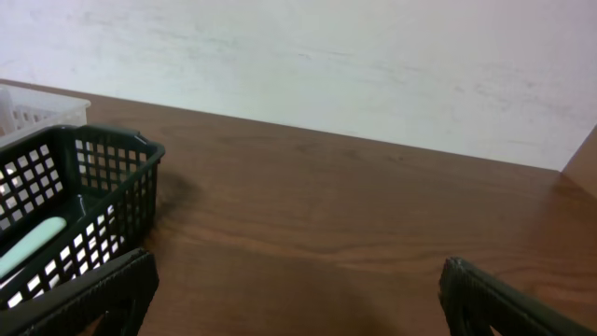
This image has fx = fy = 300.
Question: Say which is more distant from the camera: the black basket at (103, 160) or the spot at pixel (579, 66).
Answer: spot at pixel (579, 66)

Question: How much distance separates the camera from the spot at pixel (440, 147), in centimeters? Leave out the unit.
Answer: 62.9

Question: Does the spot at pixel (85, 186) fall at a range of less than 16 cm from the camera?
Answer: No.

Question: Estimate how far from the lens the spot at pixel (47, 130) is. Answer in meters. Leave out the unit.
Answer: 0.305

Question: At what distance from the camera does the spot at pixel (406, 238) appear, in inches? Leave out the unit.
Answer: 14.8

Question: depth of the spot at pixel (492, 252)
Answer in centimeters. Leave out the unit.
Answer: 37.8

